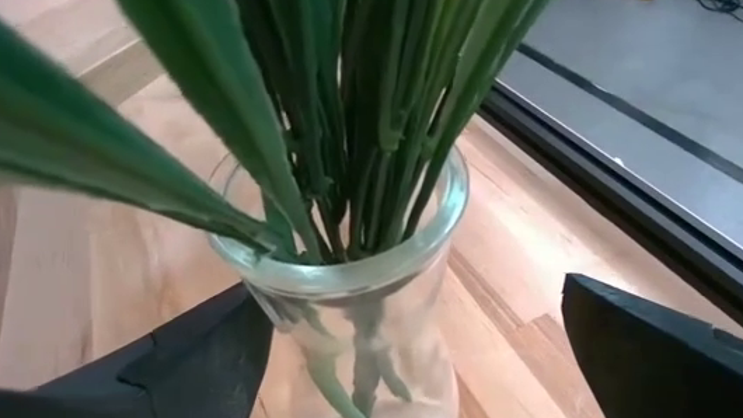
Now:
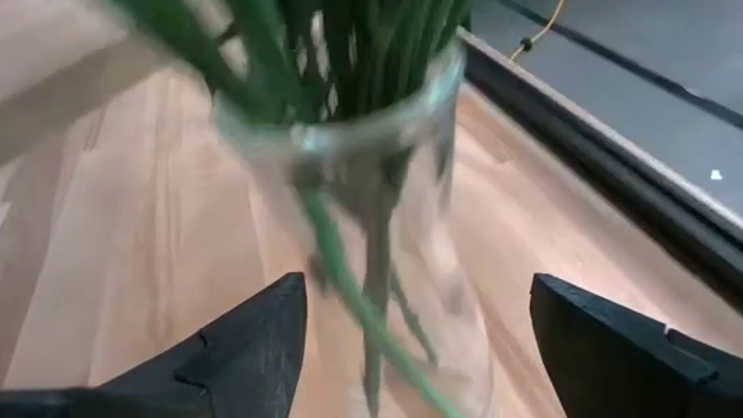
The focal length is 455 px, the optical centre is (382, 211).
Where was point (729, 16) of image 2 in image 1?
[627, 20]
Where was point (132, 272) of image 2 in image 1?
[116, 236]
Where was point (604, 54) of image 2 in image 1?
[523, 49]
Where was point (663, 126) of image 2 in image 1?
[574, 118]
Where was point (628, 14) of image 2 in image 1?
[543, 13]
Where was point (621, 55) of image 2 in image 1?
[538, 51]
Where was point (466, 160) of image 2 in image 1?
hidden
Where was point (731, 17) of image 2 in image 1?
[629, 21]
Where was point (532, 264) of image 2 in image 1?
[484, 215]
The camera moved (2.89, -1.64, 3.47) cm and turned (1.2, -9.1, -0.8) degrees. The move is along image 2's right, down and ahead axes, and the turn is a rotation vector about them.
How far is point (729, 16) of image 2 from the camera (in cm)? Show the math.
Match in image 1: (627, 20)
Lens distortion: small
Without the rotation = (627, 20) rotated by (-1.2, 9.1, 0.8) degrees = (730, 16)
Shift in x = 730 - 729 = 1 px, too small to triangulate
Depth by eye: about 207.6 cm
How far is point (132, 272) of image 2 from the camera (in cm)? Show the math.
Match in image 1: (116, 236)
Lens distortion: small
Without the rotation = (116, 236) rotated by (-1.2, 9.1, 0.8) degrees = (205, 240)
Shift in x = 205 - 132 = 73 px
Pixels from centre = 205 - 382 = -177 px
Depth = (focal length * move right - pixels from centre * move ahead) / shift = (455 * 2.89 - (-177) * 3.47) / 73 = (1314.95 - (-614.19)) / 73 = 1929.14 / 73 = 26.4 cm
